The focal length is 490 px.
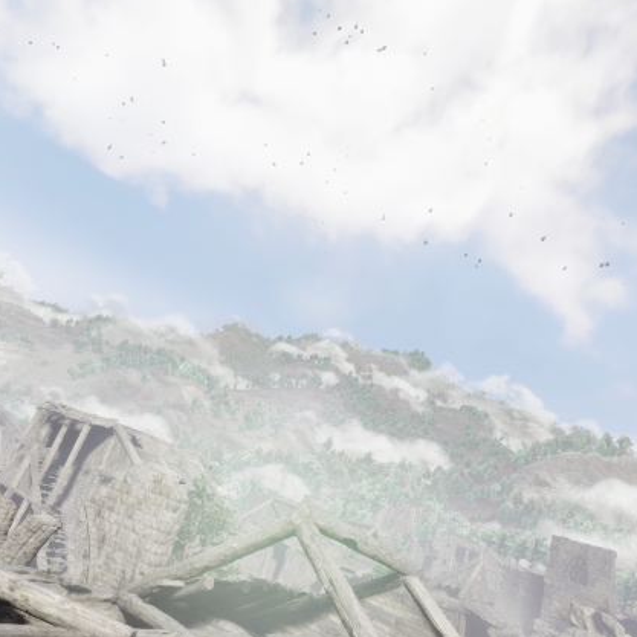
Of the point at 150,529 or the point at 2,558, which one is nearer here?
the point at 150,529

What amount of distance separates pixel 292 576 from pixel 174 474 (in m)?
29.4

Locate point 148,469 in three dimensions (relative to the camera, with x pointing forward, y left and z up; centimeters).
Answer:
(1459, 522, -476)

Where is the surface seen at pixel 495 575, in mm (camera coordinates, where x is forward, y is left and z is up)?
(76707, -28645, -42226)

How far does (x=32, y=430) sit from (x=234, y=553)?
29.3 metres

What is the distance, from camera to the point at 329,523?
404 inches

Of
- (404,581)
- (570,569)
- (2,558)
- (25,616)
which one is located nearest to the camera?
(25,616)

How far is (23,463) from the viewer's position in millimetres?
31237

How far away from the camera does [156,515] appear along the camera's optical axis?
13758 millimetres

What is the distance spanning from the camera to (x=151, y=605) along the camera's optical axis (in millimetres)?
10670

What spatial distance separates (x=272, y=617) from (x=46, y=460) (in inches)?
906

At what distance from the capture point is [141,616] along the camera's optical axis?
10.4 m

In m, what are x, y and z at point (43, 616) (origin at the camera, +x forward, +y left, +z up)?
(8.01, 4.76, -5.21)

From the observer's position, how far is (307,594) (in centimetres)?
1344

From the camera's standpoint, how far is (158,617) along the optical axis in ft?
33.5

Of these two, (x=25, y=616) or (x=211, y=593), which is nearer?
(x=25, y=616)

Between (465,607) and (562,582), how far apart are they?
26494 millimetres

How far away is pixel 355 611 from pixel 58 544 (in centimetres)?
2813

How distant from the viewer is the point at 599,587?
48.7 meters

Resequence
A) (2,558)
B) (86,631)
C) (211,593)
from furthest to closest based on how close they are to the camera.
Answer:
(2,558)
(211,593)
(86,631)

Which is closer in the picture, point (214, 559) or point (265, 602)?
point (214, 559)

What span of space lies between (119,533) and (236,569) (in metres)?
9.49

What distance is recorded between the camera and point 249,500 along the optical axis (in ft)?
206
